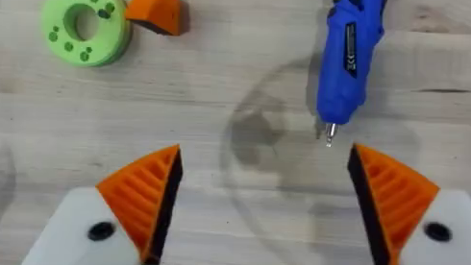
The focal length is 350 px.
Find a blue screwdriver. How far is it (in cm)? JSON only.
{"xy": [356, 33], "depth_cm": 32.4}
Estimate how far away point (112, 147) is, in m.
0.40
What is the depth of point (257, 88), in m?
0.38
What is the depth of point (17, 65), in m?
0.39
